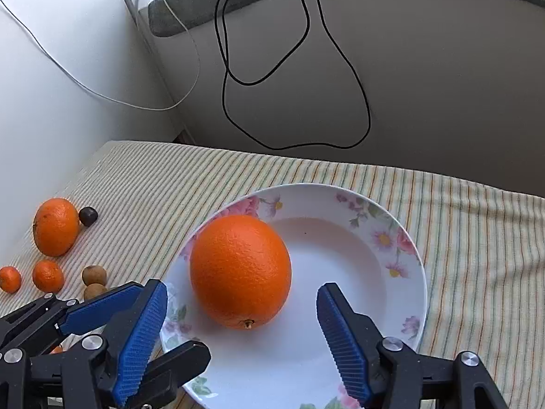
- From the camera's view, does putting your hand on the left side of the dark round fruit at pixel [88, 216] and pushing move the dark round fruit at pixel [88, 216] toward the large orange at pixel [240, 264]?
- yes
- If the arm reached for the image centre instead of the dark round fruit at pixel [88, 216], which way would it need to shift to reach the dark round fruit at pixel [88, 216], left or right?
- left
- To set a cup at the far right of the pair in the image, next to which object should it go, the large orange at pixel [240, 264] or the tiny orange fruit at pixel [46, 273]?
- the large orange
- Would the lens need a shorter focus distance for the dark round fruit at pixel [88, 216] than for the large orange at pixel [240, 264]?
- no
